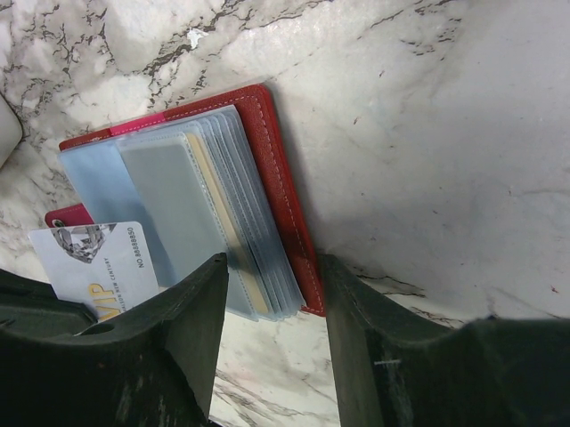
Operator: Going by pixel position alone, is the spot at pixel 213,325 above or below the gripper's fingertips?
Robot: Below.
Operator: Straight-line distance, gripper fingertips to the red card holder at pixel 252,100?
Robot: 6.6 centimetres.
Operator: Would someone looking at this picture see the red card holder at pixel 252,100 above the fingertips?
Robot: Yes.
